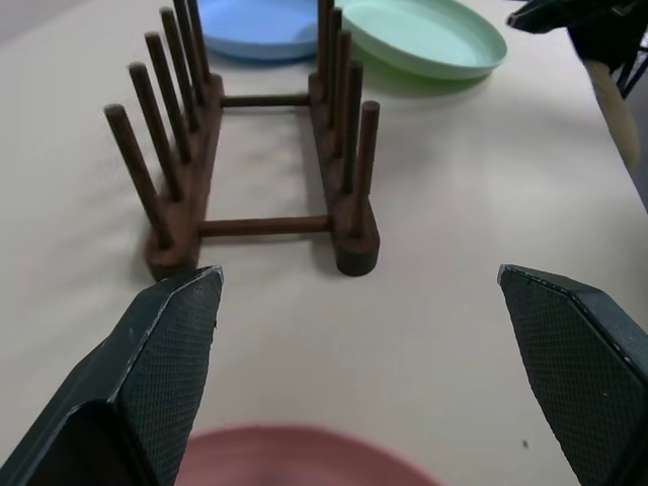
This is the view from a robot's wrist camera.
For the spot at <302, 188> and the spot at <55, 313>, whose distance to the camera is larger? Tell me briefly.
The farther one is the spot at <302, 188>.

What is the Euclidean distance between the spot at <302, 188> and the rack @ <264, 152> (cm)? Tell me briefly.
Somewhere around 4.8 centimetres.

In this picture, how far from the camera is the rack @ <264, 152> (cm)? Tell me briefly.
Looks like 29.4 centimetres.

Does the spot at <172, 44> fall at a range of less than 20 centimetres from the camera? Write 1 for yes and 0 for no.
0

Quick one: depth of the spot at <295, 104> (cm)? Tell me briefly.
Maybe 33.4 centimetres.

What's the camera depth reading for the spot at <533, 334> (cm)? Tell me briefly.
It's 8.7 centimetres away.

